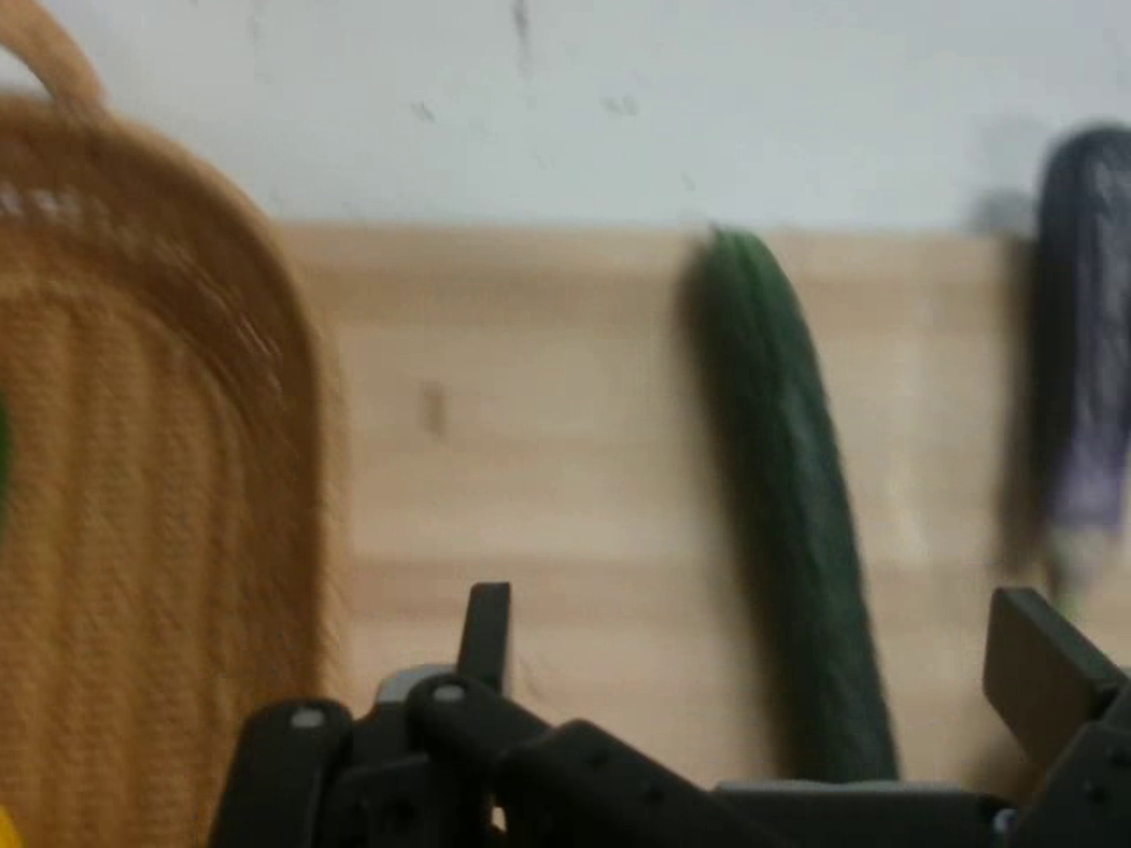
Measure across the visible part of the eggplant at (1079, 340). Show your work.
Physical size ≈ 17.9 cm
Opposite edges: (1079, 131), (1079, 596)
Size in the image = 596 − 131 = 465 px
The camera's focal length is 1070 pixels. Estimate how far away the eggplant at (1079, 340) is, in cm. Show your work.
Distance = focal length × physical size / size in the image = 1070 × 17.9 / 465 = 41.2 cm
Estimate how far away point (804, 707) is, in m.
0.374
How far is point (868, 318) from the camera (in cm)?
43.1
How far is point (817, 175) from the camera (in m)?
0.456
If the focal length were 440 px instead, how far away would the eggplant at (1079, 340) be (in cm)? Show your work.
Distance = focal length × physical size / size in the image = 440 × 17.9 / 465 = 16.9 cm
